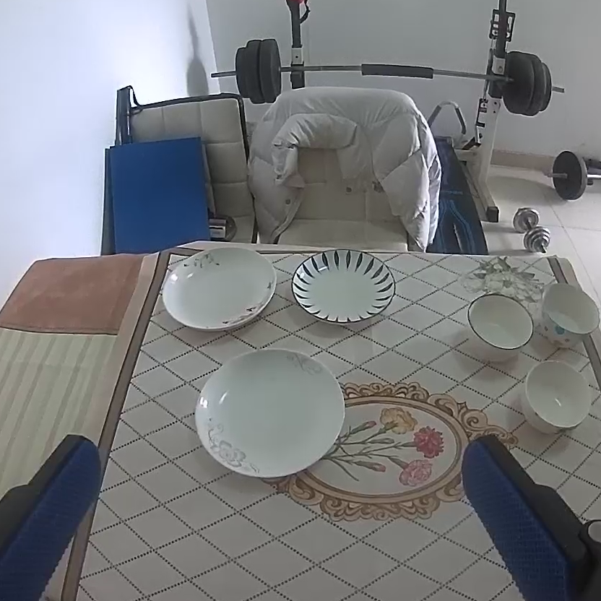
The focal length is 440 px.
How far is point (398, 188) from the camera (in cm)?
119.8
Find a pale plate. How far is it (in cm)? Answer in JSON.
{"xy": [269, 412], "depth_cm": 60.4}
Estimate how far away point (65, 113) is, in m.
0.935
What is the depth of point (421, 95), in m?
2.053
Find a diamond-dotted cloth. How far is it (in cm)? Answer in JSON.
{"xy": [201, 549], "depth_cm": 47.5}
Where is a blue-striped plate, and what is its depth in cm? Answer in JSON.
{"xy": [338, 284], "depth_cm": 75.7}
